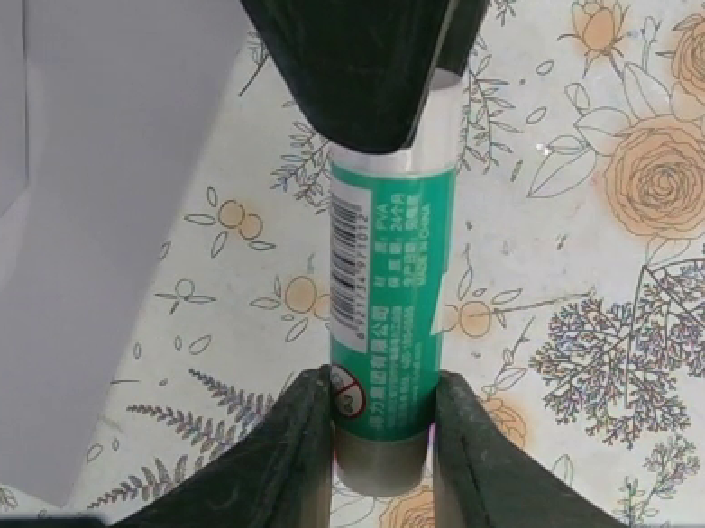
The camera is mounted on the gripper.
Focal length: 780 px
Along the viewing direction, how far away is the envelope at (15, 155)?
That's 0.280 m.
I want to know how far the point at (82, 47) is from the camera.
The depth is 0.272 m.
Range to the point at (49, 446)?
Around 0.293 m.
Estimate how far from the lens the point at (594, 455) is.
The depth is 0.267 m.
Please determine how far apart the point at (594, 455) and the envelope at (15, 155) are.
It comes to 0.229 m.
